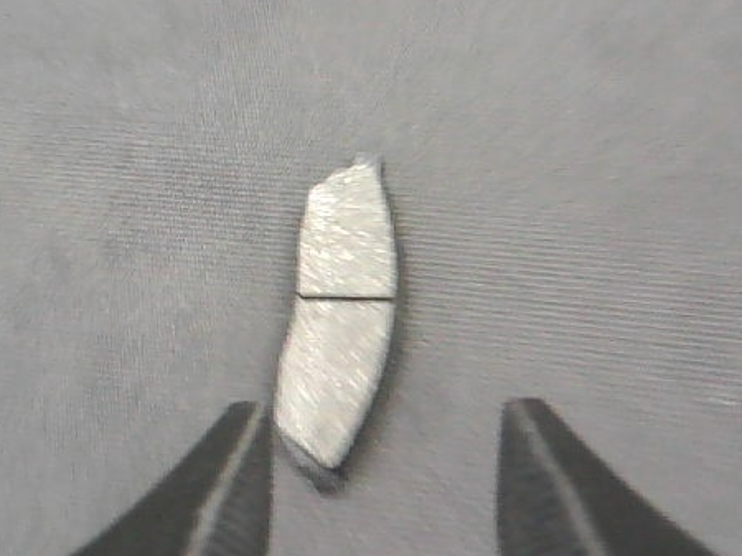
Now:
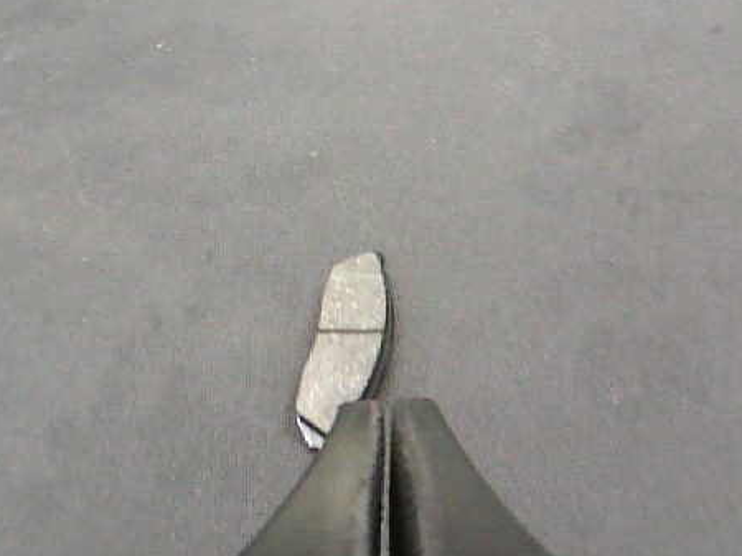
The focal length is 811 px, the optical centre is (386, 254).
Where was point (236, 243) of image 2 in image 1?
[162, 133]
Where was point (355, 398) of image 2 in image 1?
[360, 409]
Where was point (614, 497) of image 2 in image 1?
[725, 549]
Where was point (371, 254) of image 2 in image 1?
[366, 168]
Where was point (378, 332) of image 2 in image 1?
[385, 301]
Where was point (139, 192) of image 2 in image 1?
[8, 41]
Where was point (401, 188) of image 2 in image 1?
[398, 40]
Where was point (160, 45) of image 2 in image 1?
out of view
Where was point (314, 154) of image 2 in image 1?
out of view
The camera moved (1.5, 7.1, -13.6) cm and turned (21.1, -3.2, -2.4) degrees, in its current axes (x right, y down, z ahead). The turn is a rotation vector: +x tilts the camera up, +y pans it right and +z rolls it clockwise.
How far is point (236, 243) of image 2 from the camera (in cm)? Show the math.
Match in image 1: (162, 133)
Lens distortion: small
Without the rotation = (162, 133) rotated by (-21.1, 3.2, 2.4) degrees = (207, 427)
Shift in y = 427 - 243 = 184 px
Pixels from centre = 427 - 254 = 173 px
Depth = (focal length · move down - pixels from centre · move ahead) / shift = (811 · 7.1 - 173 · (-13.6)) / 184 = (5758.1 - (-2352.8)) / 184 = 8110.9 / 184 = 44.1 cm
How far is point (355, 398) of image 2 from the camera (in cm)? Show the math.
Match in image 1: (360, 409)
Lens distortion: small
Without the rotation = (360, 409) rotated by (-21.1, 3.2, 2.4) degrees = (391, 758)
Shift in y = 758 - 398 = 360 px
Pixels from centre = 758 - 254 = 504 px
Depth = (focal length · move down - pixels from centre · move ahead) / shift = (811 · 7.1 - 504 · (-13.6)) / 360 = (5758.1 - (-6854.4)) / 360 = 12612.5 / 360 = 35.0 cm
